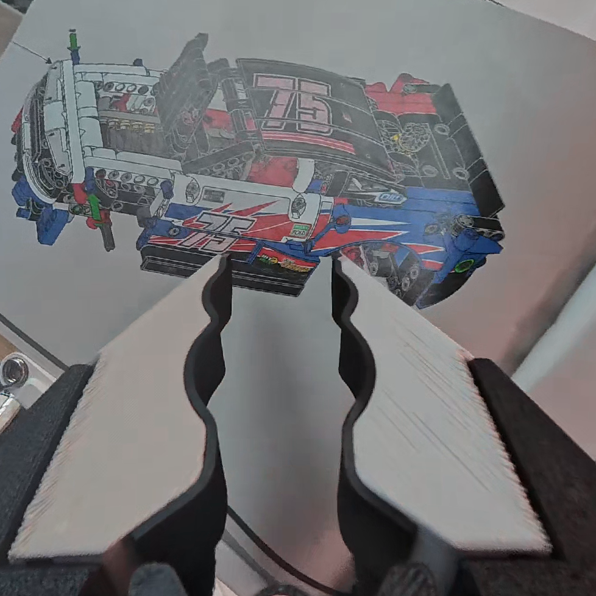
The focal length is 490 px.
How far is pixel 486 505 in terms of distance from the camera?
0.224 ft

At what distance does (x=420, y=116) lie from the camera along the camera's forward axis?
16.4 centimetres

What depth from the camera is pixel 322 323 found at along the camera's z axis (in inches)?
6.41

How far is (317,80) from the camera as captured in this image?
0.576 feet

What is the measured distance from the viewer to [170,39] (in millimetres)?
191

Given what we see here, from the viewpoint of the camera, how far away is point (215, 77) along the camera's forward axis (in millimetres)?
185

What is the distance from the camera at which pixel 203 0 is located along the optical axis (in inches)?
7.49

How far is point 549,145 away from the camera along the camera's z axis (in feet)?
0.50

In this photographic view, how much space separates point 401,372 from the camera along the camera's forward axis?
0.09 metres
